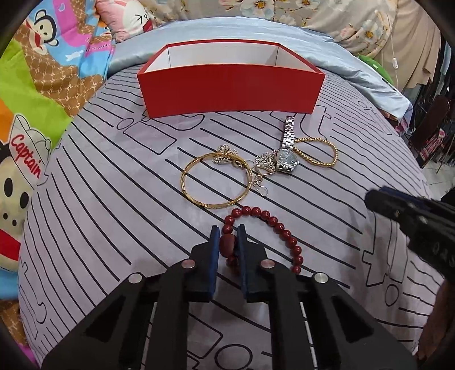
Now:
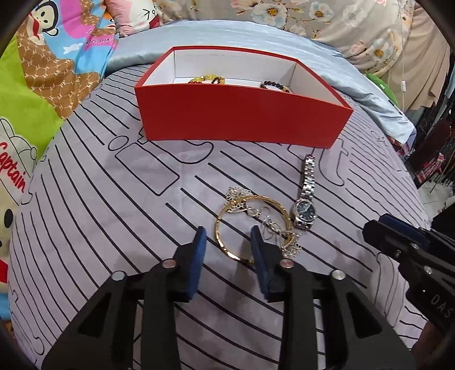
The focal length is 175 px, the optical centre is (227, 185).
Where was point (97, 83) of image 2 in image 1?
[100, 83]
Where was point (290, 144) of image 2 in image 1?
[272, 110]
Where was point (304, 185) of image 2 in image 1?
[284, 138]
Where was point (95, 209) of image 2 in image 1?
[106, 172]
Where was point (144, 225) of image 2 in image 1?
[147, 177]
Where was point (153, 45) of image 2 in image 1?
[148, 45]
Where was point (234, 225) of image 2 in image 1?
[222, 171]
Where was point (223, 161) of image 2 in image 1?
[213, 126]
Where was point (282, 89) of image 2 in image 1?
hidden
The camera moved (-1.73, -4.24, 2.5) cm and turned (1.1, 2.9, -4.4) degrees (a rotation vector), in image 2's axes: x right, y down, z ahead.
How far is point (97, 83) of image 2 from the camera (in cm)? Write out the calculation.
In image 1: (100, 83)
Lens distortion: too large to triangulate
Depth by eye ≈ 26.9 cm
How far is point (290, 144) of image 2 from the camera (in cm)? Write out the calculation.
In image 1: (272, 110)
Lens distortion: too large to triangulate
Depth by eye ≈ 19.3 cm
